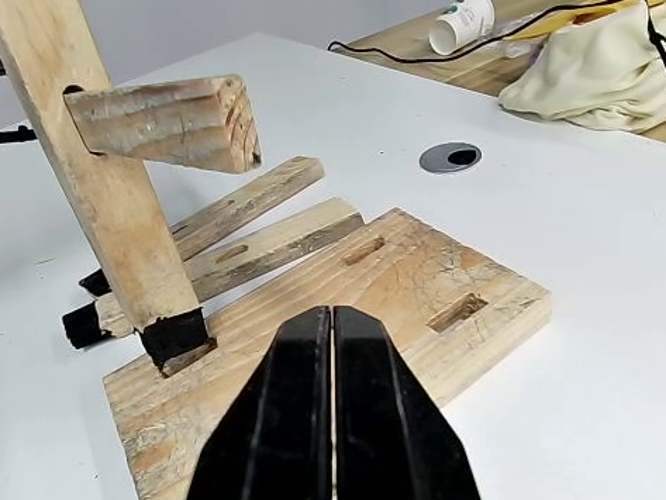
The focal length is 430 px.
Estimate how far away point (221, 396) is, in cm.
24.6
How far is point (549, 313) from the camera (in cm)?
26.2
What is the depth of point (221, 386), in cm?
25.1
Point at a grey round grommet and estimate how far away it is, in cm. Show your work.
Position in the image: (451, 157)
Endpoints: (420, 157), (480, 157)
Size in the image = 480 - 420 = 60 px
Physical size ~ 5.9 cm
Depth = focal length * physical size / size in the image = 430 * 5.9 / 60 = 42.3 cm
